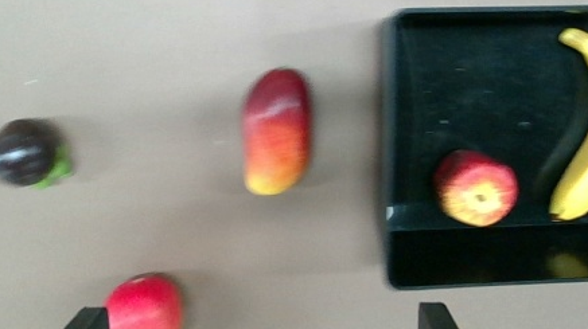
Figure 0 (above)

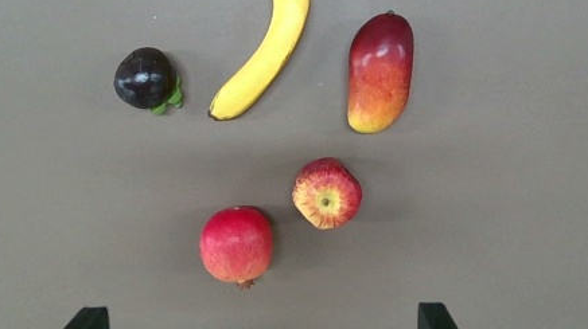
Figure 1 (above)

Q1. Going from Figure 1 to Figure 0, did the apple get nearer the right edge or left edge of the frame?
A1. right edge

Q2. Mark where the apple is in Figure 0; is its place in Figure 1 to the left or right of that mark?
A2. left

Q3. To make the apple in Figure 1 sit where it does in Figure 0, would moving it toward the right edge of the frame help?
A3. yes

